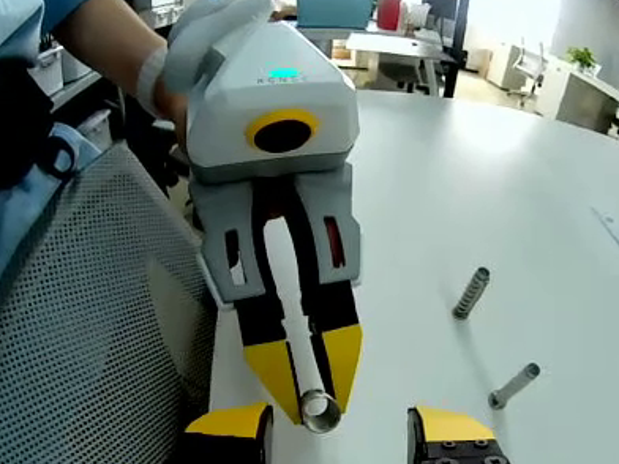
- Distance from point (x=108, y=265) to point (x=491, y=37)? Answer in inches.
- Somewhere around 189.0 inches.
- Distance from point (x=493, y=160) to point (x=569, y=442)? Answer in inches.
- Somewhere around 18.4 inches.
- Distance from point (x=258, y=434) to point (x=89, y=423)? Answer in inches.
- Somewhere around 6.5 inches.
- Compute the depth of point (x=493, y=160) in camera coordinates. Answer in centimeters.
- Close to 51.2 centimeters.
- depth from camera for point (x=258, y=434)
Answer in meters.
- Looks like 0.082 meters.
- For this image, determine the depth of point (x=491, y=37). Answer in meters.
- 3.378 meters or so.
